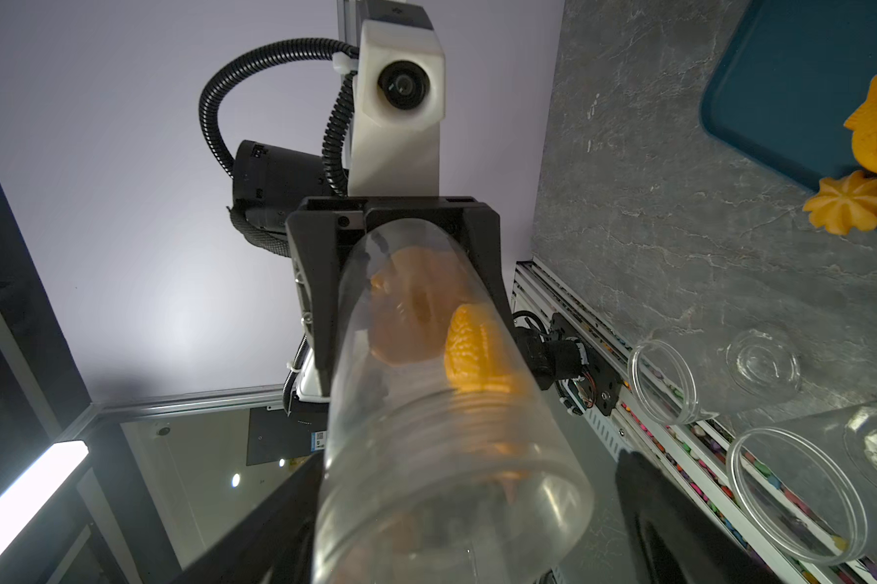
which way to nudge the arm for the blue tray at x=811, y=47, left or right Pretty sure it's right.
Tell me how much farther the gripper must advance to line up with the blue tray at x=811, y=47. In centimeters, please. About 24.9 centimeters, forward only.
In image space from the wrist cam, does the gripper go up or down toward the blue tray at x=811, y=47? Nudge it up.
